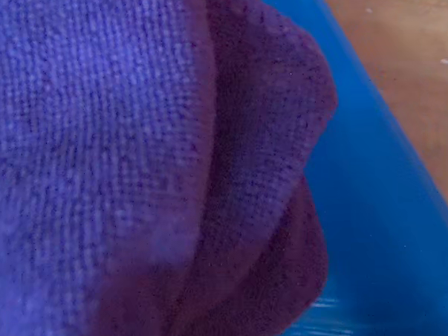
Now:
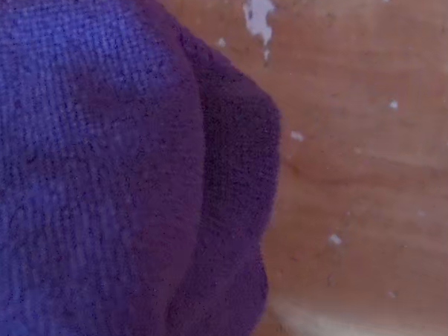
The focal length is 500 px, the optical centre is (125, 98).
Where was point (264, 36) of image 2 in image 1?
out of view
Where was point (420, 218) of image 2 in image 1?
out of view
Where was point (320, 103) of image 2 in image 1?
out of view
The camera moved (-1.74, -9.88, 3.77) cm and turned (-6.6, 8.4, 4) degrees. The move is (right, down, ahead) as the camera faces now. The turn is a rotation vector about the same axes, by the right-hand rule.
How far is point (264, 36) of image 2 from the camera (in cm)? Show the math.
Same point in image 1: out of view, so can't triangulate
Depth by eye ≈ 13.8 cm
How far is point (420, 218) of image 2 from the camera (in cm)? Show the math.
Same point in image 1: out of view, so can't triangulate
Depth by eye ≈ 13.0 cm
